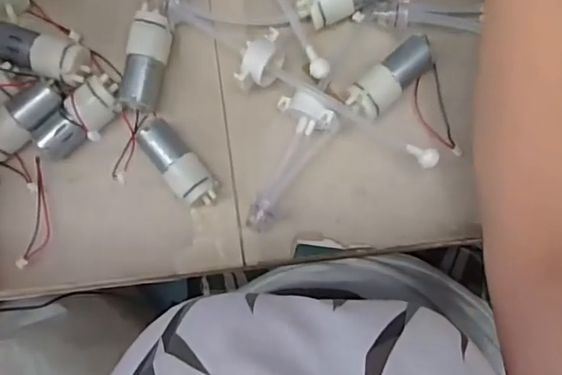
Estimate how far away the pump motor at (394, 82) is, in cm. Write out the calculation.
Endpoints: (351, 106), (428, 39)
Actual size ≈ 6.7 cm
Size in the image = √((428 − 351)² + (106 − 39)²) = 102 px
Focal length ≈ 540 px
Distance from the camera = focal length × actual size / size in the image = 540 × 6.7 / 102 = 35.5 cm
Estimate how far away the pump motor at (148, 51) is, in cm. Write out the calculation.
Endpoints: (156, 9), (135, 110)
Actual size ≈ 6.8 cm
Size in the image = √((156 − 135)² + (110 − 9)²) = 103 px
Distance from the camera = focal length × actual size / size in the image = 540 × 6.8 / 103 = 35.7 cm
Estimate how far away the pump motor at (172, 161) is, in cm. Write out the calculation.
Endpoints: (147, 120), (209, 203)
Actual size ≈ 6.9 cm
Size in the image = √((209 − 147)² + (203 − 120)²) = 104 px
Distance from the camera = focal length × actual size / size in the image = 540 × 6.9 / 104 = 35.8 cm
